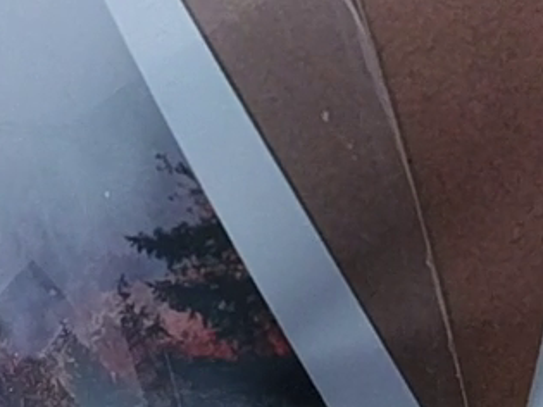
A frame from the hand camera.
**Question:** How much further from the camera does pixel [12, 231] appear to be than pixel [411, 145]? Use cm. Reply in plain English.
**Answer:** By about 4.9 centimetres.

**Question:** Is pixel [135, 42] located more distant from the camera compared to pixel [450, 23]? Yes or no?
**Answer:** yes

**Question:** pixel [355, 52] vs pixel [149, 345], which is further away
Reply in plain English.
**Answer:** Pixel [149, 345] is the more distant one.

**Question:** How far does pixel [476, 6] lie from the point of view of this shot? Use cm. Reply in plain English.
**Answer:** It's about 8.7 centimetres away.

